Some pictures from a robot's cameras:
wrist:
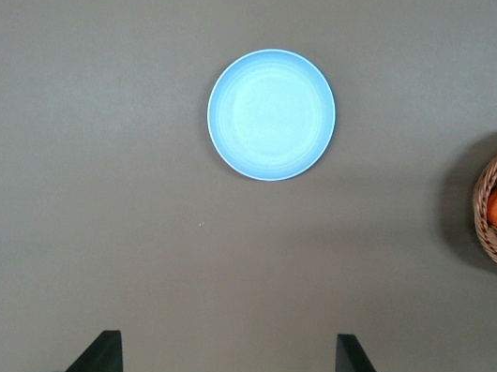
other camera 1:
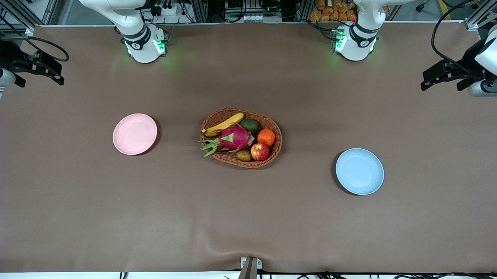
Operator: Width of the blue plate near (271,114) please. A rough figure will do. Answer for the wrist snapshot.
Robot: 20cm
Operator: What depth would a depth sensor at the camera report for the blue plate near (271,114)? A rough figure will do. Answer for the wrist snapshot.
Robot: 58cm
